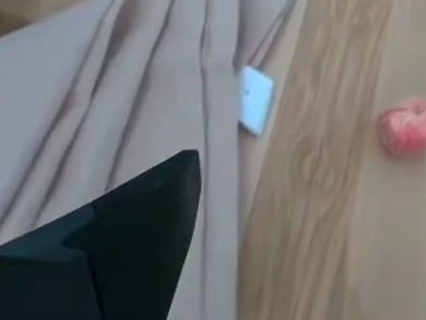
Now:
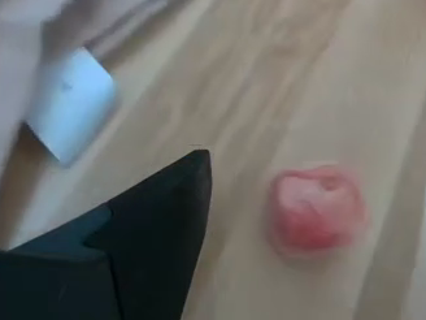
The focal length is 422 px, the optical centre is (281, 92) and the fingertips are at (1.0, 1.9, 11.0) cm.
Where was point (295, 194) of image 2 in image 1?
[399, 122]
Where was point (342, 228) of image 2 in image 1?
out of view
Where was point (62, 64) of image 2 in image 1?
[240, 78]
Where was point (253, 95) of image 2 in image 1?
[351, 64]
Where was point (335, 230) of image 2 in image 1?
out of view
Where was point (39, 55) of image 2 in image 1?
[233, 79]
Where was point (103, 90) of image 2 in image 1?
[268, 88]
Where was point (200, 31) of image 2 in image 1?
[306, 30]
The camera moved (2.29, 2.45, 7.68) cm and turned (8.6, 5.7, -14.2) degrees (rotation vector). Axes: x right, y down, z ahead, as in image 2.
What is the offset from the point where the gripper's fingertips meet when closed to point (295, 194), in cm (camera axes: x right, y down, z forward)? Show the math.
Match in image 1: (399, 122)
Lens distortion: small
With the camera's turn undone = (399, 122) rotated by (-8.6, -5.7, 14.2) degrees = (339, 208)
Disparity in x = 339 − 295 = 44 px
Pixels from centre = 339 − 281 = 58 px
Depth = (focal length × move right − pixels from centre × move ahead) / disparity = (422 × 2.29 − 58 × 7.68) / 44 = (966.38 − 445.44) / 44 = 520.94 / 44 = 11.8 cm
Right of the camera = (x − centre x) × depth / focal length = (295 − 281) × 11.8 / 422 = 0.4 cm
Down from the camera = (y − centre y) × depth / focal length = (194 − 92) × 11.8 / 422 = 2.9 cm
From the fingertips = (right, down, depth) − fingertips = (0.4, 2.9, 11.8) − (1.0, 1.9, 11.0) = (-0.6, 1.0, 0.8) cm
Between the fingers? maybe
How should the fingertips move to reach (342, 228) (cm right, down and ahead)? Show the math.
Match in image 1: out of view, so can't triangulate
Depth by eye ≈ 11.5 cm
Right of the camera = (x − centre x) × depth / focal length = (342 − 281) × 11.5 / 422 = 1.7 cm
Down from the camera = (y − centre y) × depth / focal length = (228 − 92) × 11.5 / 422 = 3.7 cm
From the fingertips = (right, down, depth) − fingertips = (1.7, 3.7, 11.5) − (1.0, 1.9, 11.0) = (0.7, 1.8, 0.5) cm
Between the fingers? no
